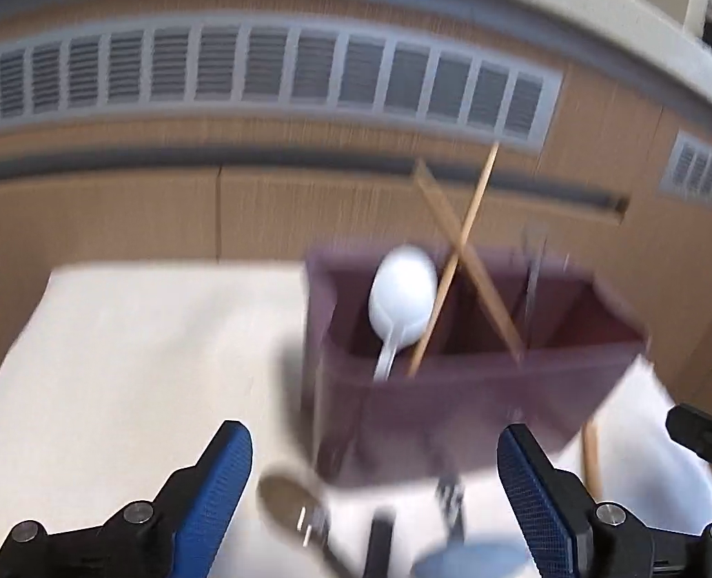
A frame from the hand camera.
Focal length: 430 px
| measured distance the purple utensil holder at <460, 398> to the blue spoon at <471, 564> | 9.2 cm. |
| viewer distance to the metal spoon at <296, 504> | 20.4 cm. |
| depth of the white spoon at <402, 295> | 21.4 cm. |
| the fork at <451, 501> camera depth | 22.0 cm. |
| range to the blue spoon at <471, 564> | 17.5 cm. |
| nearest to cam (the purple utensil holder at <460, 398>|the white table at <109, 398>) | The purple utensil holder. |
| farther from viewpoint the spot at pixel <400, 373> vs the spot at pixel <296, 477> | The spot at pixel <296, 477>. |
